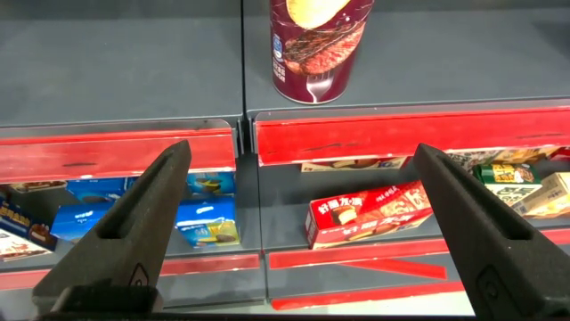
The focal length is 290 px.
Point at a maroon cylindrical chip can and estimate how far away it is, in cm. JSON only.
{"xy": [317, 26], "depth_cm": 19.7}
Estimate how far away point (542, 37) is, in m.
0.31
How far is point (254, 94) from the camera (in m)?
0.26
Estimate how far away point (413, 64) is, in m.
0.28
